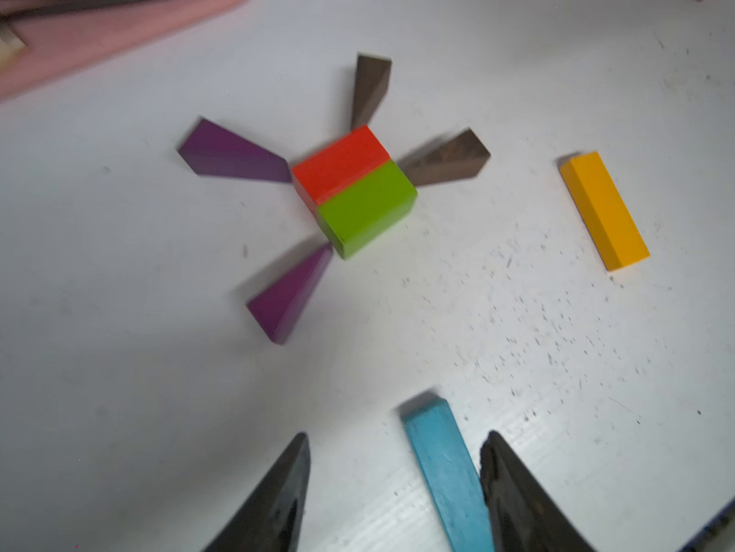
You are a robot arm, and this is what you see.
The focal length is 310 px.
[request] How far does the blue bar near 446,478 lie from the point of view of this shot in m?
[reply] 0.177 m.
[request] Order the spot at 547,31 and the spot at 502,488 by distance to the camera: which is closest?
[reply] The spot at 502,488.
[request] Distance of the spot at 596,301 from the lens in m?
[reply] 0.224 m.
[request] Between the blue bar near 446,478 and the spot at 547,31, how far is it in m?
[reply] 0.375 m.
[request] What is the Euclidean distance between the spot at 596,301 and the spot at 623,37 in m?
[reply] 0.274 m.
[request] How far does the spot at 390,100 lie from the point of view of this shot in m?
[reply] 0.252 m.
